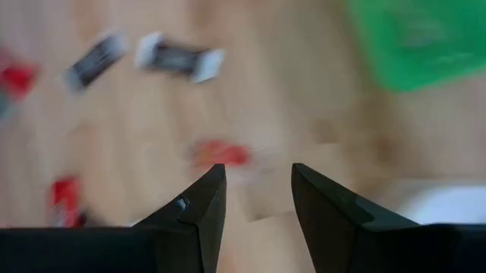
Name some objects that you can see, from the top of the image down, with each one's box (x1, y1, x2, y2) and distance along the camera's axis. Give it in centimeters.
- green plastic tray: [349, 0, 486, 92]; 18.6 cm
- black and white packet: [65, 33, 128, 92]; 25.9 cm
- black and white packet: [134, 33, 225, 83]; 24.5 cm
- red object: [0, 48, 39, 100]; 28.0 cm
- red object: [194, 140, 251, 166]; 22.8 cm
- red object: [52, 177, 81, 228]; 25.6 cm

